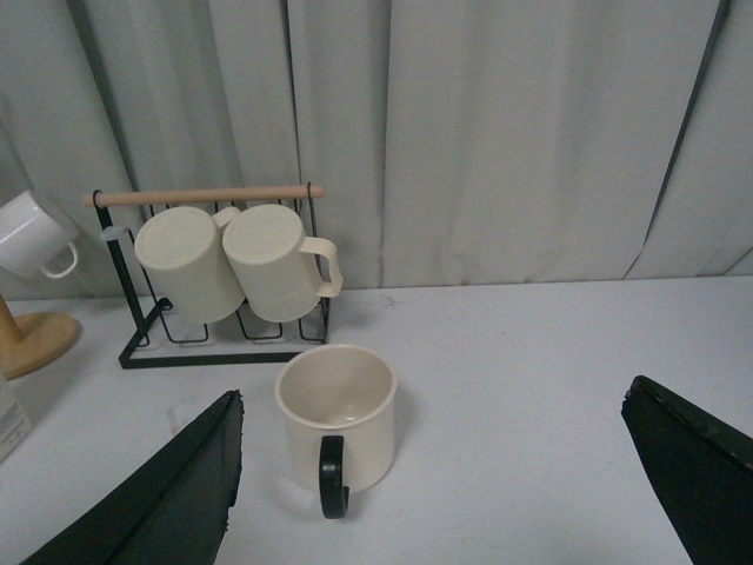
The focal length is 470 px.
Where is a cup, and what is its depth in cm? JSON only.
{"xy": [335, 389], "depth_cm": 42.5}
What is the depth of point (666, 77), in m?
0.477
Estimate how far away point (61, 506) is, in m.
0.368
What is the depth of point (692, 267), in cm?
62.6
